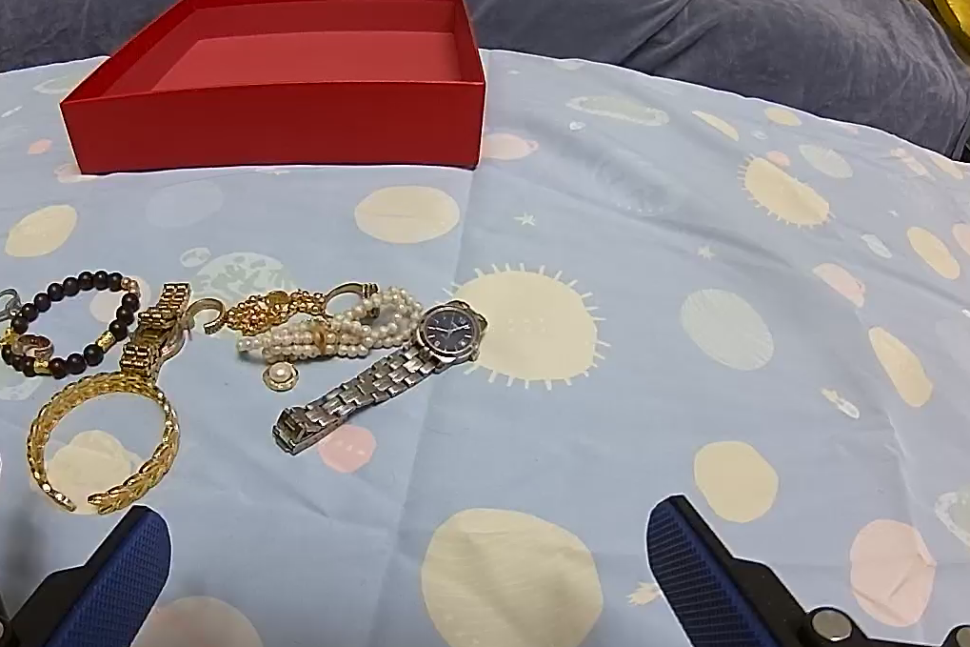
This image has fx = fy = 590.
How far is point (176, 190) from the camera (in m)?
0.295
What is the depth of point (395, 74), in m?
0.399
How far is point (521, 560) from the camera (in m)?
0.163
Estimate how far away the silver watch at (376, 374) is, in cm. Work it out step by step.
True span: about 8.9 cm
Edge pixels: (273, 430), (484, 316)
Span in the image = sqrt((484 - 273)^2 + (430 - 316)^2) = 240 px
Depth = focal length * true span / span in the image = 590 * 8.9 / 240 = 21.9 cm
